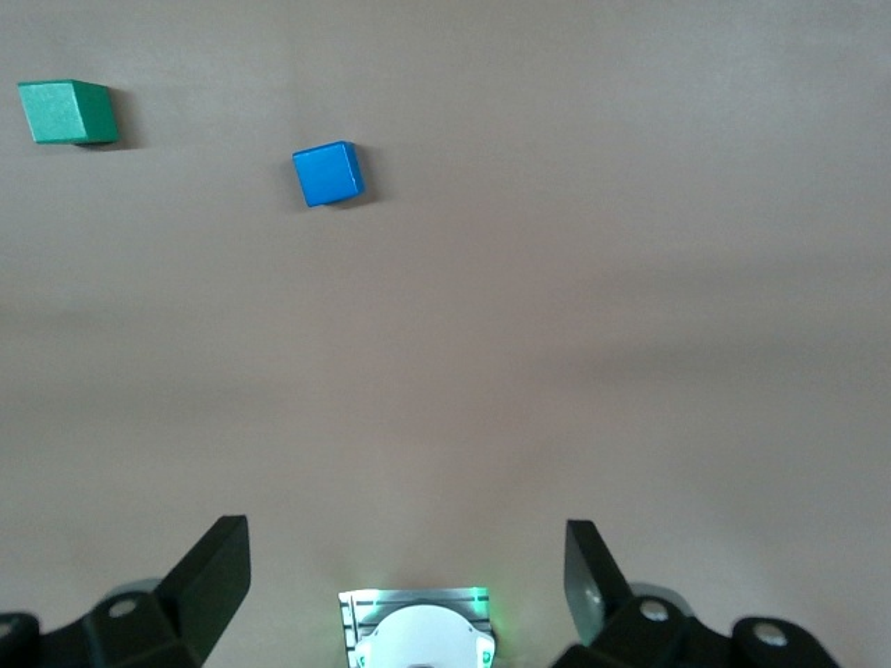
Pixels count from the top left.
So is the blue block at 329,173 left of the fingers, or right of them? left
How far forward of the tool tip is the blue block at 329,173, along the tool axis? around 35.1cm
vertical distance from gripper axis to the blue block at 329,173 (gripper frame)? up 17.0cm
